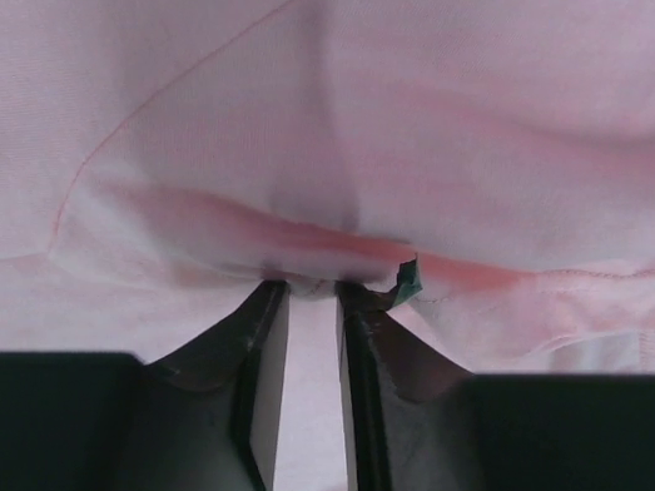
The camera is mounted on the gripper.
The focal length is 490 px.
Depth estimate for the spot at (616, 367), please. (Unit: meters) 0.177 meters.
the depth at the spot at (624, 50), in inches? 4.5 inches.
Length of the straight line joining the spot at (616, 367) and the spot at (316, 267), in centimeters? 11.8 centimeters.
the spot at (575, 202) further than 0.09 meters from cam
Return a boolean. True
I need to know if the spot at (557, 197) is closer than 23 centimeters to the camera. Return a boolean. True
